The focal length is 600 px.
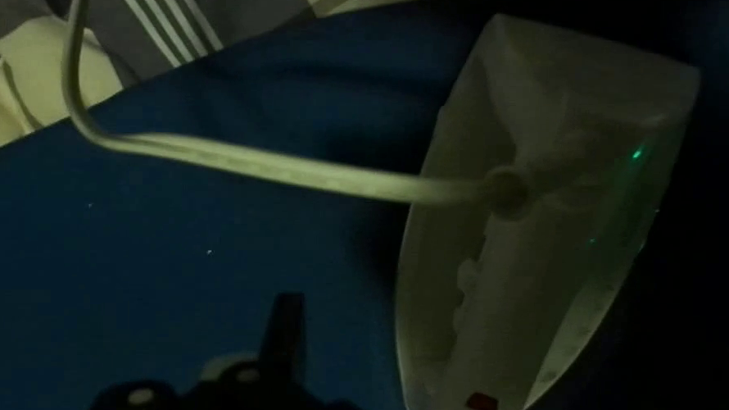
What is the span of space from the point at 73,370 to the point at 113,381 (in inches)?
1.24

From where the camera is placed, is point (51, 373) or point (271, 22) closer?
point (271, 22)

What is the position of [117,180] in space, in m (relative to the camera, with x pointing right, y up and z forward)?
(-0.154, 0.015, 0.375)

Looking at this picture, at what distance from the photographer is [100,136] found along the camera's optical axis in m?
0.356

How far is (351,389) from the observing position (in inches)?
14.91

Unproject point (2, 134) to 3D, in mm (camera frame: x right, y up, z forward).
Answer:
(-242, 47, 402)

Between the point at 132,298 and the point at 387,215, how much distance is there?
184mm

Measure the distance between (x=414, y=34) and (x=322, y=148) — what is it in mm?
79

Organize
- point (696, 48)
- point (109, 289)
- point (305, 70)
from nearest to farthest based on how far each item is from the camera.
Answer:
point (696, 48) < point (305, 70) < point (109, 289)

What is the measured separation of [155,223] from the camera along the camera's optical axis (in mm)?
377

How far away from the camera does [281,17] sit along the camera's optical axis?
13.41 inches

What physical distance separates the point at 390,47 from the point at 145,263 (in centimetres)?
20.7

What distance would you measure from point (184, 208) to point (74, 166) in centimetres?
7.7

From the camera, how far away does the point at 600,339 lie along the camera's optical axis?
0.336 metres

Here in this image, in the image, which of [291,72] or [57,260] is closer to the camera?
[291,72]

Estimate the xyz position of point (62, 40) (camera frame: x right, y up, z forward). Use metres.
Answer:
(-0.187, 0.102, 0.376)

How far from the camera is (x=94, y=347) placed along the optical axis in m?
0.412

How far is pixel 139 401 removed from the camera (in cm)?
10.3

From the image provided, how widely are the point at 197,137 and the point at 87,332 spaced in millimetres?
167

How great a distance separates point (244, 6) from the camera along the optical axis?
1.128 feet

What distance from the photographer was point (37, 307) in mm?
413

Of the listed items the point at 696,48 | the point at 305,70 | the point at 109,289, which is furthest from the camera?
the point at 109,289
